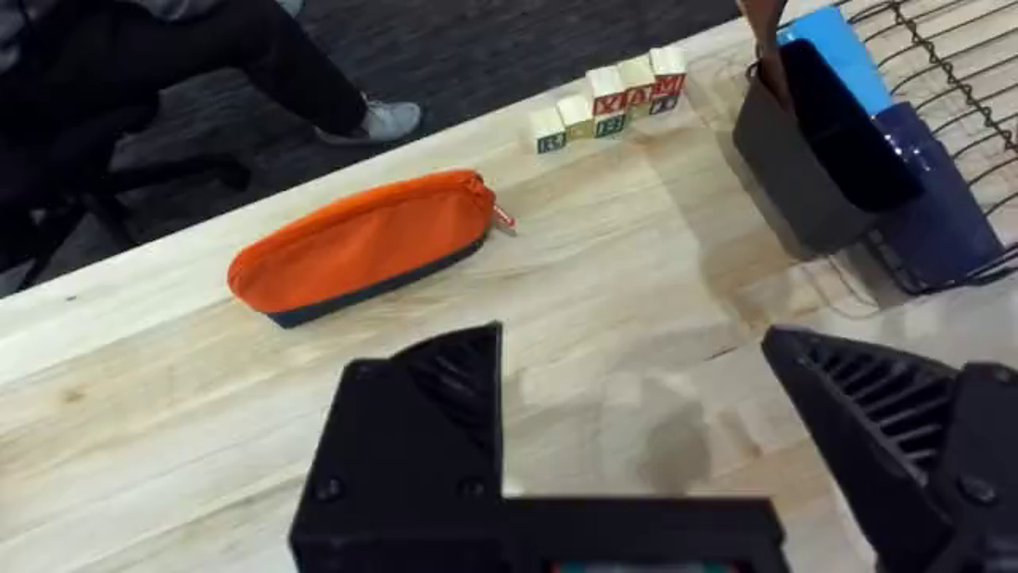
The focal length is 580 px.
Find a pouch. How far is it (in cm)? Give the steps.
Pixel: (368, 245)
Opposite edges: (234, 294), (495, 195)
Apparent span = sqrt((495 - 234)^2 + (294 - 195)^2) = 279 px
Real span ≈ 23.4 cm
Depth = focal length * real span / apparent span = 580 * 23.4 / 279 = 48.6 cm
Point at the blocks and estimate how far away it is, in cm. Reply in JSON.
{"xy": [613, 102], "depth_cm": 54.6}
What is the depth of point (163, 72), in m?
1.063
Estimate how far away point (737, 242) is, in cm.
54.5
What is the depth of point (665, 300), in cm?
53.0
